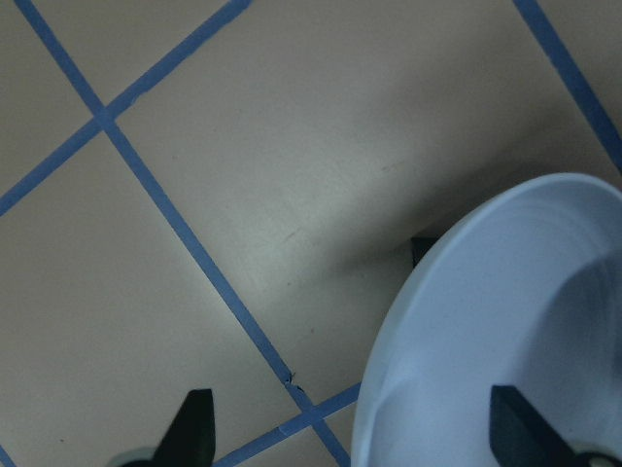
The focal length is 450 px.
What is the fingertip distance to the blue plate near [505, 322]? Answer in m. Around 0.105 m, I'd say.
